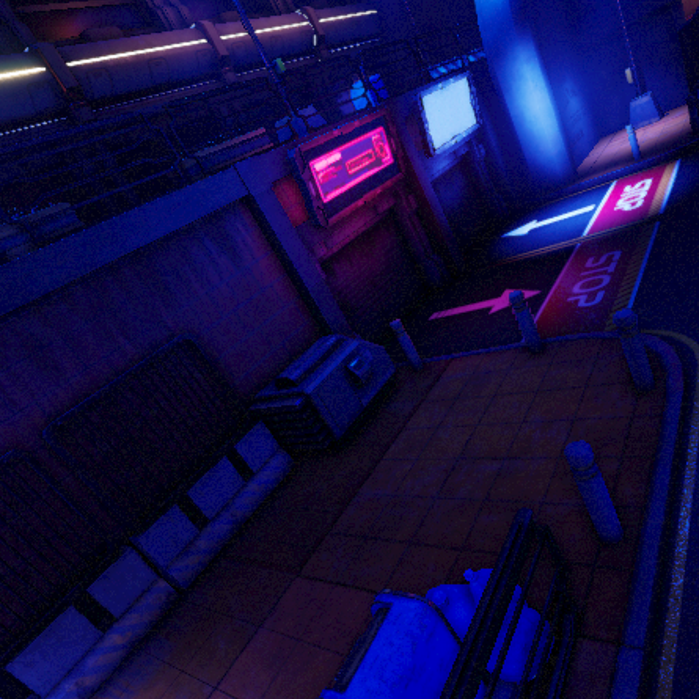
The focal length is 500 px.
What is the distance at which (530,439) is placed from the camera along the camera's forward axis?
610 cm

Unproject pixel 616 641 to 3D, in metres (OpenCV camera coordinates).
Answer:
(2.04, 2.23, 3.51)

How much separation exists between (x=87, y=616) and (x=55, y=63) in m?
12.0

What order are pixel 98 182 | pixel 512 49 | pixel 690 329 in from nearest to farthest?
pixel 690 329 < pixel 98 182 < pixel 512 49

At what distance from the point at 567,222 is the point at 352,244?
6212mm

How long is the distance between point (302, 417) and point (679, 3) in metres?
23.1

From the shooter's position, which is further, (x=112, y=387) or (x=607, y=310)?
(x=607, y=310)

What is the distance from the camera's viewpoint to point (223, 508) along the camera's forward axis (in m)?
7.82

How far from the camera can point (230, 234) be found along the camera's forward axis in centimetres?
936

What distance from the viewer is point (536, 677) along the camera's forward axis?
327 cm

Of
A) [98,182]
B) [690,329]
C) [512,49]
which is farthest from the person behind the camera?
[512,49]

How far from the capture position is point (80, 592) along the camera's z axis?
6.44m

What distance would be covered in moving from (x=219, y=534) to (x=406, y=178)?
982 centimetres

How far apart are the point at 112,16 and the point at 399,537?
54.0 ft

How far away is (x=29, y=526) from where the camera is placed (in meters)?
6.26

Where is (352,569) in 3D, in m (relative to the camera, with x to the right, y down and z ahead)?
(0.06, 2.56, 5.74)

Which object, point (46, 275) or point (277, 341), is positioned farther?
point (277, 341)

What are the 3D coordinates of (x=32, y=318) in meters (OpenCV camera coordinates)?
(-4.04, -0.38, 7.08)

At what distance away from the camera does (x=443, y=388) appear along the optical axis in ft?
27.7

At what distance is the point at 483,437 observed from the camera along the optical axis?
6648 millimetres

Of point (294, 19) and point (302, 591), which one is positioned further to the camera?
point (294, 19)

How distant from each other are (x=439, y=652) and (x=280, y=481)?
550 centimetres

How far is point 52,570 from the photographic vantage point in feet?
22.1
